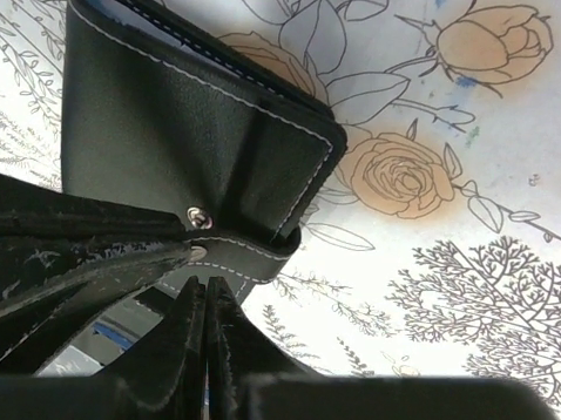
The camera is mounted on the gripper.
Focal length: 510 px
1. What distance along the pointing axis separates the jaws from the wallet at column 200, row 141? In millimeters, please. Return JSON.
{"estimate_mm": 19}
